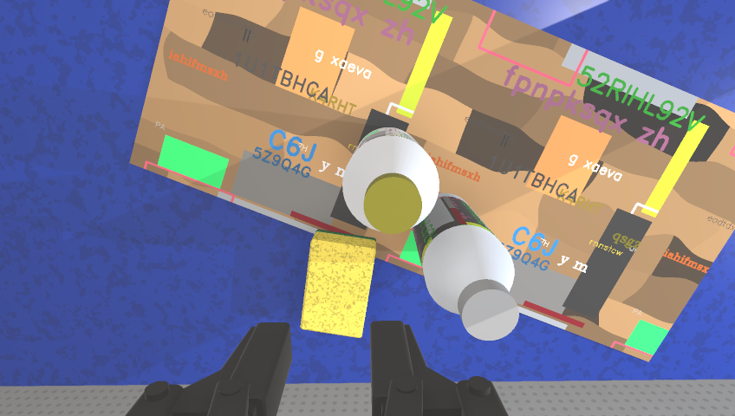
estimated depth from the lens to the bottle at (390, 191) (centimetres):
21.0
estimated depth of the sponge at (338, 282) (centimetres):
37.4
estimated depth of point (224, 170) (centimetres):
38.6
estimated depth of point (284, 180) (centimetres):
38.7
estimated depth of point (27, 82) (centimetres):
37.6
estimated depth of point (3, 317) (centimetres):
43.5
